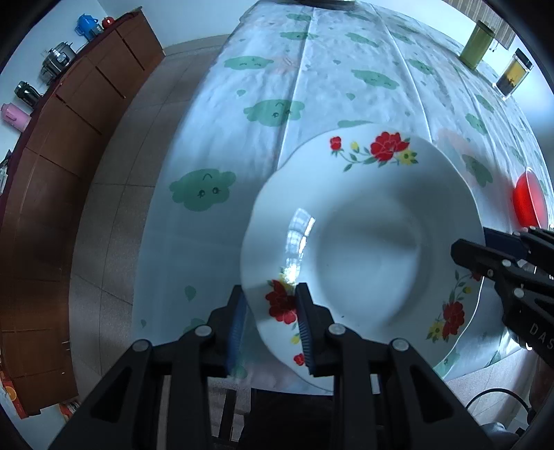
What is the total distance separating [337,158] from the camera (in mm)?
124

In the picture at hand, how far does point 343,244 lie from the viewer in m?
0.142

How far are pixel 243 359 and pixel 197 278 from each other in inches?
3.31

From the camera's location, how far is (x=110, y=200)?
1153mm

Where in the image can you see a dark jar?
[515, 74]

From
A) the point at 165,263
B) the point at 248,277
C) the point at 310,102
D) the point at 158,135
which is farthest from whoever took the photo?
the point at 158,135

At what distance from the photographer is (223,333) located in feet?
0.252

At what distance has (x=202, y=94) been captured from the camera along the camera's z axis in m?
0.220

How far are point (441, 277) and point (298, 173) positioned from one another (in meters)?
0.134

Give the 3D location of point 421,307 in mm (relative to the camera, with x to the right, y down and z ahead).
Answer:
(113, 53, 123)

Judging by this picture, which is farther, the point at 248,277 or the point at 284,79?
the point at 284,79

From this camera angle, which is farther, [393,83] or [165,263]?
[393,83]

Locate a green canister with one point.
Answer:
[477,43]

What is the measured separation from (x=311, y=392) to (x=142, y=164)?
58.88 inches

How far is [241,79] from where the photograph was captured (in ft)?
0.726

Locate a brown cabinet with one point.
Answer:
(69, 145)

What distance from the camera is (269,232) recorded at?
123 mm

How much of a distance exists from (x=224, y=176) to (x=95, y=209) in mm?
1581

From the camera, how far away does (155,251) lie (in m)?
0.188

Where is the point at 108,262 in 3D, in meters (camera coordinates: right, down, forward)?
(-1.068, 0.169, 1.081)
